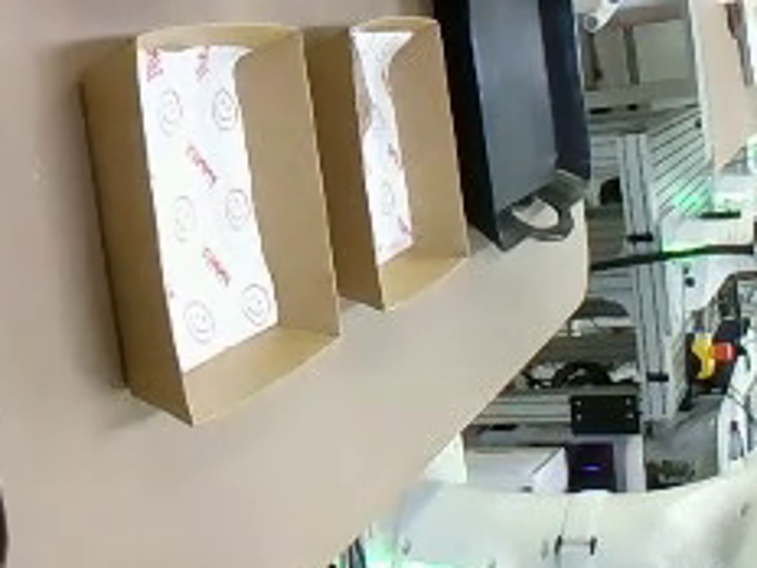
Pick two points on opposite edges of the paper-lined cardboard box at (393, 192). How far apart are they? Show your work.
Physical span ≈ 14.9 cm
Opposite edges: (371, 22), (407, 294)
Span in the image = √((407 − 371)² + (294 − 22)²) = 274 px
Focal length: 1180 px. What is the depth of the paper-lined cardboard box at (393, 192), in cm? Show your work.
Distance = focal length × physical span / span in the image = 1180 × 14.9 / 274 = 64.2 cm
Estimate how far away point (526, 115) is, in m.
0.896
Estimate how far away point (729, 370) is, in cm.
287.9
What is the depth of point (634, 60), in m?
3.000
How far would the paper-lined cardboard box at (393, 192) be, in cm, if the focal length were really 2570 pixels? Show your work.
Distance = focal length × physical span / span in the image = 2570 × 14.9 / 274 = 139.8 cm
